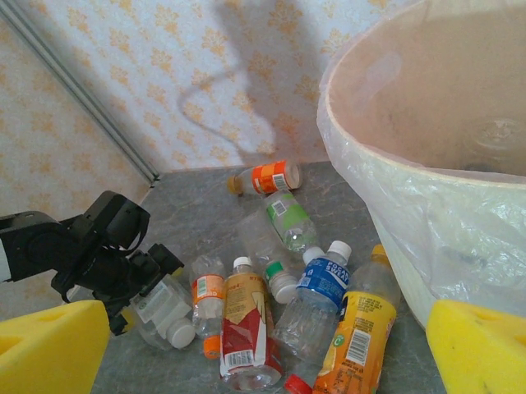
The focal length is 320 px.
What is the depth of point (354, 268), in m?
0.47
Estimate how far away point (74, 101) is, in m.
0.79
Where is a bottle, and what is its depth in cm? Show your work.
Location: (351, 369)
Edges: (340, 316), (389, 333)
Size in the image = sqrt((389 - 340)^2 + (333 - 316)^2) = 52 px
Actual size ≈ 5.5 cm
Depth = focal length * actual size / size in the image = 320 * 5.5 / 52 = 33.8 cm
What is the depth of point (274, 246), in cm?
49.4
